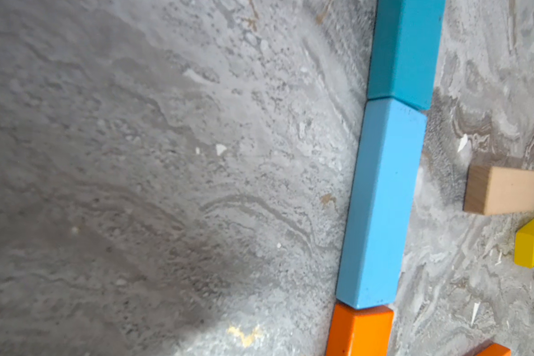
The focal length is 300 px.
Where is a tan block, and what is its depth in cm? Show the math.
Pixel: (501, 189)
Edges: (499, 213), (504, 168)
Span in the image = √((504 − 499)² + (213 − 168)²) = 45 px
Real span ≈ 2.9 cm
Depth = focal length × real span ÷ span in the image = 300 × 2.9 ÷ 45 = 19.3 cm
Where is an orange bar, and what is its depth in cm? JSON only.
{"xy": [359, 336], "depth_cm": 13.7}
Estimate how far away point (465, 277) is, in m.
0.22
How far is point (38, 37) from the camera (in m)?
0.07
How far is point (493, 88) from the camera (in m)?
0.20
